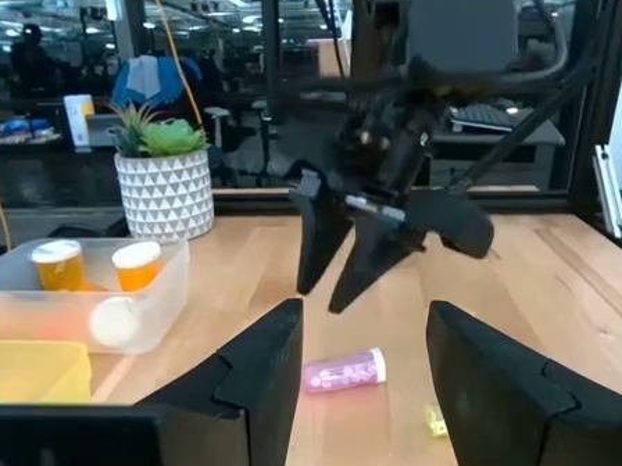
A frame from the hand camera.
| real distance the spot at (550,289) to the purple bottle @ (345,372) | 11.3 inches |
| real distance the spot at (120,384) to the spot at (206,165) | 15.5 inches |
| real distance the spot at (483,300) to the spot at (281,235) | 12.4 inches |
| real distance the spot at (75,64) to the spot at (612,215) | 138.6 inches |
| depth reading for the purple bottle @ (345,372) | 13.6 inches |
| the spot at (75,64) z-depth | 126.8 inches |
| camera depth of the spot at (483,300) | 18.8 inches |
